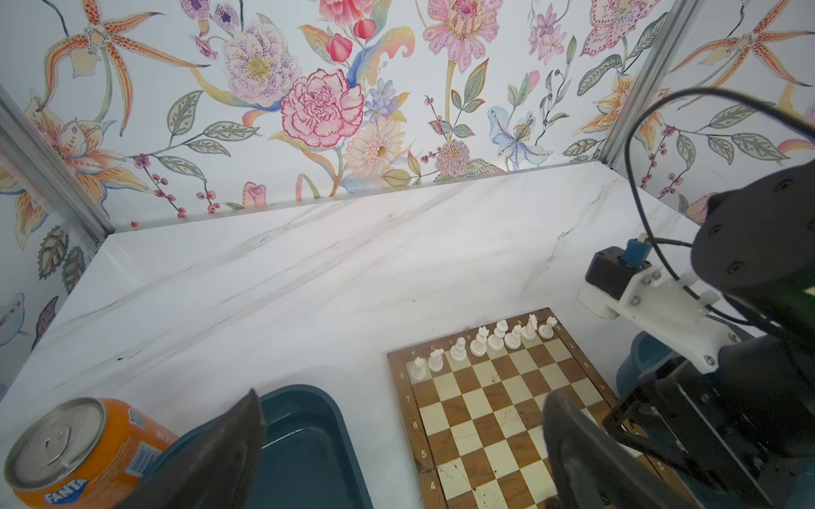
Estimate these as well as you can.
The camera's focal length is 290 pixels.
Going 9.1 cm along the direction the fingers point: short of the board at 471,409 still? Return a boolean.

True

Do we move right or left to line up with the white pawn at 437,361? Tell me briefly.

Looks like right.

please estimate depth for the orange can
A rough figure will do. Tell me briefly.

Estimated at 19 cm.

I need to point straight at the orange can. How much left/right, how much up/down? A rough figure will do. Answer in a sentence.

Move 22 cm left and 12 cm down to align with the orange can.

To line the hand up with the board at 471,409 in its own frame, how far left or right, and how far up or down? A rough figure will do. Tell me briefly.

Move the gripper 8 cm right and 20 cm down.

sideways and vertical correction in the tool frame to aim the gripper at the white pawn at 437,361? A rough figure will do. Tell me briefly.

The gripper should go 4 cm right and 18 cm down.

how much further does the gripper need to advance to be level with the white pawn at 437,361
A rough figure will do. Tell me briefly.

Something like 19 cm.

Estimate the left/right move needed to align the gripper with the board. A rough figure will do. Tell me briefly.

For the board: 8 cm right.

